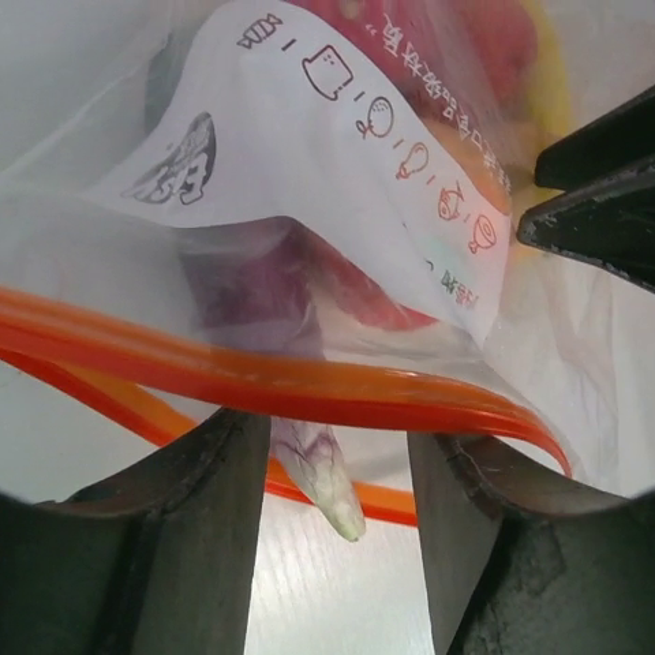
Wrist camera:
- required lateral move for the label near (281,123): left
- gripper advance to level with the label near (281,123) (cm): 4
